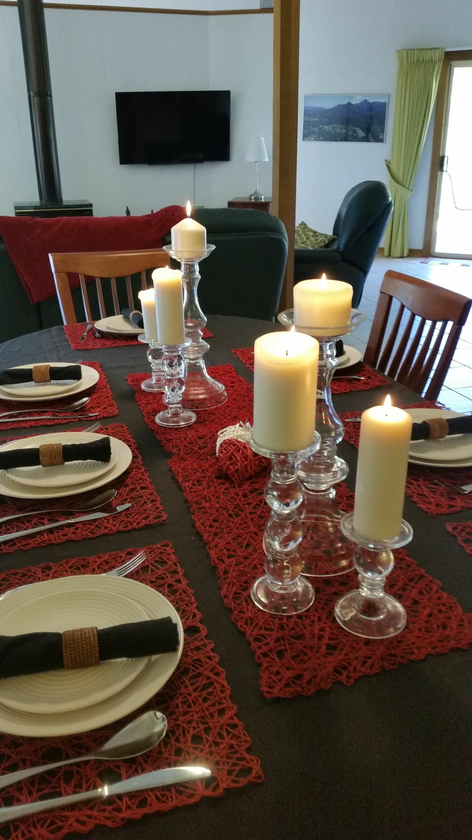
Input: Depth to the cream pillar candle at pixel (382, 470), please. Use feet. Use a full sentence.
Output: The cream pillar candle at pixel (382, 470) sits 3.2 ft from the camera.
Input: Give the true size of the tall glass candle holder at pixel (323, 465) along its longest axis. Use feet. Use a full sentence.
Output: Lengthwise, the tall glass candle holder at pixel (323, 465) comes in at around 1.1 ft.
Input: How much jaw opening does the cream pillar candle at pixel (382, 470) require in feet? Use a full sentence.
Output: The real width of the cream pillar candle at pixel (382, 470) is roughly 0.2 ft.
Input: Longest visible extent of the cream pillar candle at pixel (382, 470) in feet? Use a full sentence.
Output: The longest visible dimension of the cream pillar candle at pixel (382, 470) is 0.5 ft.
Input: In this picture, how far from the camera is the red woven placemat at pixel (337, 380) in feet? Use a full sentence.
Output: The red woven placemat at pixel (337, 380) is at a depth of 5.5 ft.
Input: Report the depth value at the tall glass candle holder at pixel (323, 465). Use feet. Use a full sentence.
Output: The distance between the lens and the tall glass candle holder at pixel (323, 465) is 4.0 ft.
